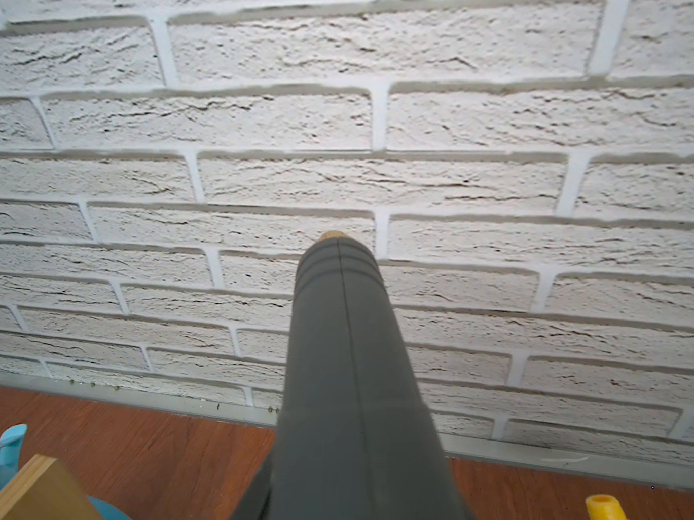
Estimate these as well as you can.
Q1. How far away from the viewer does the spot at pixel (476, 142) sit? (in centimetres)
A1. Close to 26.2 centimetres.

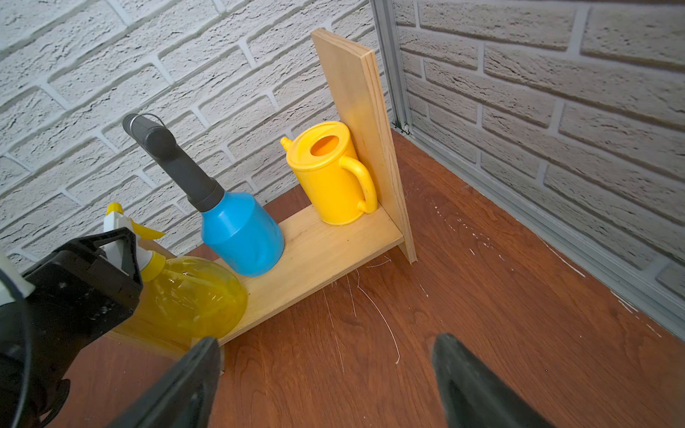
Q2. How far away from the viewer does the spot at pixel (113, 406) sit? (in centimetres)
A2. Close to 43.9 centimetres.

